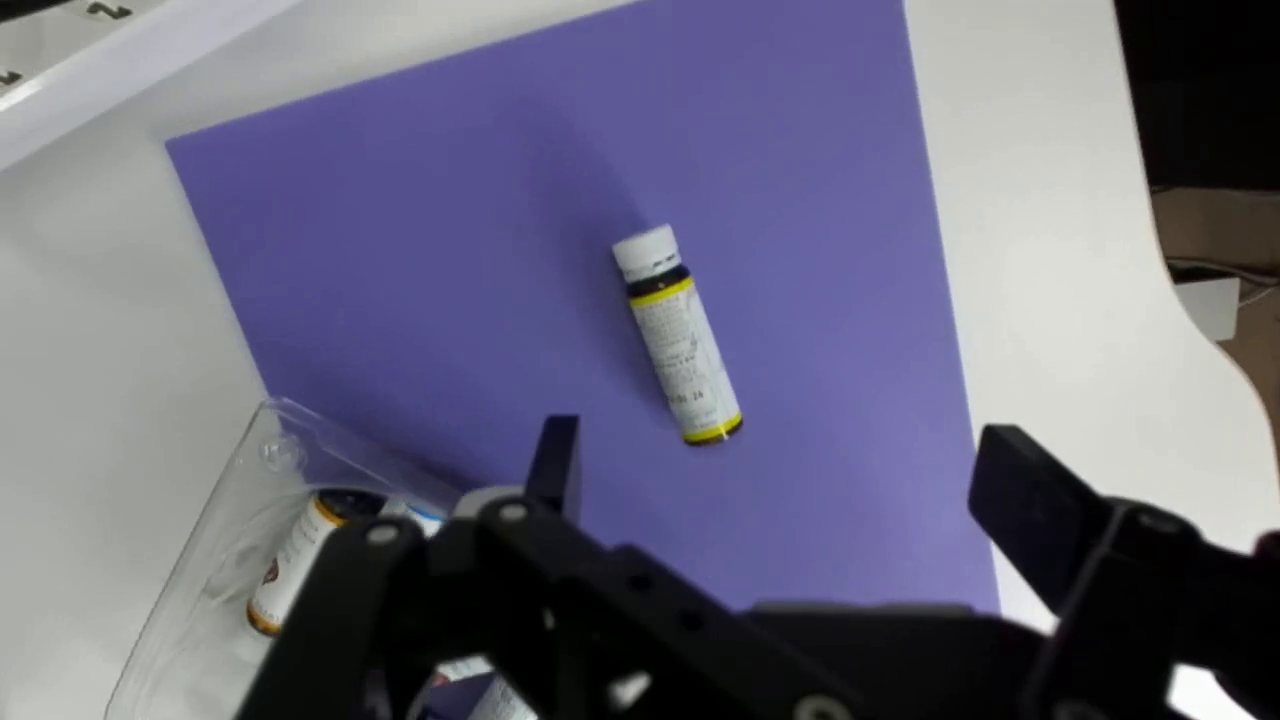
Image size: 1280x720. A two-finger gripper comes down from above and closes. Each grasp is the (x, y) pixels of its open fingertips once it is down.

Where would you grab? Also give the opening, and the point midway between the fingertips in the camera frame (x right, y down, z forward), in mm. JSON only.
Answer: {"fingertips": [[619, 353], [736, 310]], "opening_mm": 46, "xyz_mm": [12, -12, 272]}

